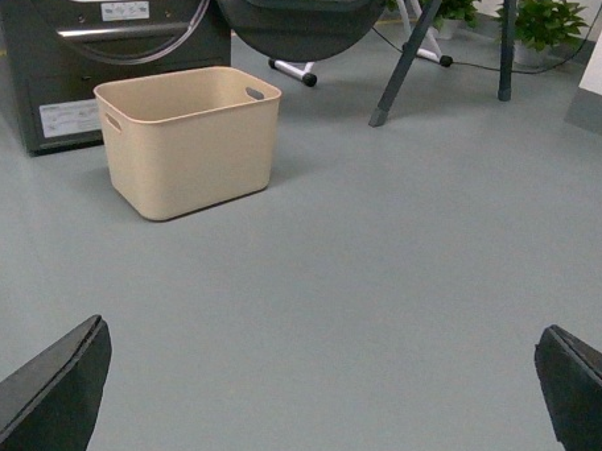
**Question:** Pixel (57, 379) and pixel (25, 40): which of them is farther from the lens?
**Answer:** pixel (25, 40)

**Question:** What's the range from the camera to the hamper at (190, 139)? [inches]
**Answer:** about 42.9 inches

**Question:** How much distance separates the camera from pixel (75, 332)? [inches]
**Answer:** about 3.6 inches

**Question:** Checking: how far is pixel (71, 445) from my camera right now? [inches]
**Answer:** about 3.3 inches

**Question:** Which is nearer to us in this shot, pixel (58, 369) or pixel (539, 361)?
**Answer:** pixel (58, 369)

